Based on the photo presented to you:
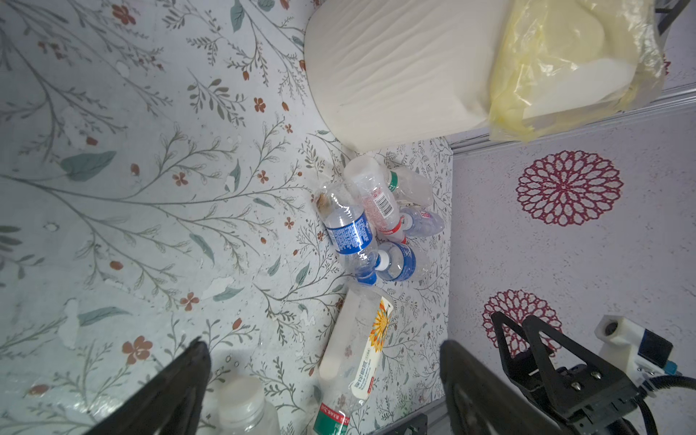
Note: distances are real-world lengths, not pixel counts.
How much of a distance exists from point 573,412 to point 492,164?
742 mm

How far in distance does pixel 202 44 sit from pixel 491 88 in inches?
11.23

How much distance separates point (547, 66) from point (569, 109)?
70mm

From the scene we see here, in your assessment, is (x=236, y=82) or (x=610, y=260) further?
(x=610, y=260)

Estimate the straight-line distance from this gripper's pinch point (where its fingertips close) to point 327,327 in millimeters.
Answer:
272

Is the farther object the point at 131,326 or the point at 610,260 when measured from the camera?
the point at 610,260

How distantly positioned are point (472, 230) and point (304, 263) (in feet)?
2.285

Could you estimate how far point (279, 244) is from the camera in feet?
0.969

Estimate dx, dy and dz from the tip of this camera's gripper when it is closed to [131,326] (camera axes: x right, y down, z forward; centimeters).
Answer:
(-15.1, 3.0, 9.6)

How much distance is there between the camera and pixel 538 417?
6.0 cm

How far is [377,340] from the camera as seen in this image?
1.048ft

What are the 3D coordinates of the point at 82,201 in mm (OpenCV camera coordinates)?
(-175, -9, 174)

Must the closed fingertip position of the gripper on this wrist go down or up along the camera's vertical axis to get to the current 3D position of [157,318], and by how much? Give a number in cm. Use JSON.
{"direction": "down", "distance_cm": 2.9}

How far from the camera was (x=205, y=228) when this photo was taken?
234 millimetres

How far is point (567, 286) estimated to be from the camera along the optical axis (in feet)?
2.012

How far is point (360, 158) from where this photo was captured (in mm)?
365

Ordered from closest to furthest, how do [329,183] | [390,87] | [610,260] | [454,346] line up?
[454,346] → [390,87] → [329,183] → [610,260]

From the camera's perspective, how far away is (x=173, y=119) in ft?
0.721

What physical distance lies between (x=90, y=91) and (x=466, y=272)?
895 mm

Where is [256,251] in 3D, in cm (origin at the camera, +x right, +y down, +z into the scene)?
(-7.9, 3.7, 27.2)

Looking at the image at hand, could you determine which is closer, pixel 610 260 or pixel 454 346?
pixel 454 346

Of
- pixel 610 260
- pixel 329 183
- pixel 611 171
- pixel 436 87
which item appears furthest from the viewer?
pixel 611 171

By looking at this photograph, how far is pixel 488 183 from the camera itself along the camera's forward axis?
80.7 cm

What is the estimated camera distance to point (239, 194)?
0.261 m

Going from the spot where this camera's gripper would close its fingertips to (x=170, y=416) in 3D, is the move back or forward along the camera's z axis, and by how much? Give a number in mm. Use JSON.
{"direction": "back", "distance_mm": 19}

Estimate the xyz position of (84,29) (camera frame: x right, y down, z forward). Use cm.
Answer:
(-18.0, -13.0, 18.0)

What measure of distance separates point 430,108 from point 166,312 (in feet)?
1.070
